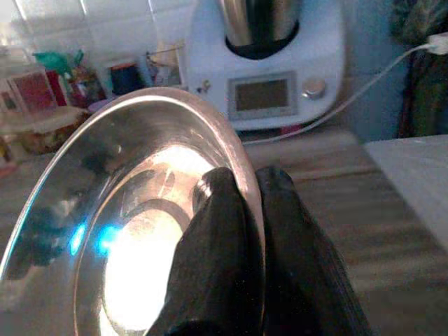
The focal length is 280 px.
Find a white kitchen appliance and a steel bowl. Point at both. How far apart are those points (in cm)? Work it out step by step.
White kitchen appliance: at (288, 87), depth: about 45.9 cm
Steel bowl: at (106, 215), depth: about 17.4 cm
Difference across the image: about 23.6 cm
Depth difference = 45.9 - 17.4 = 28.5 cm
Total distance = sqrt(difference across the image^2 + depth difference^2) = sqrt(23.6^2 + 28.5^2) = 37.0 cm
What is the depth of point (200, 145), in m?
0.136
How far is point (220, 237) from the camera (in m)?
0.062
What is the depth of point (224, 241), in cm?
6.1
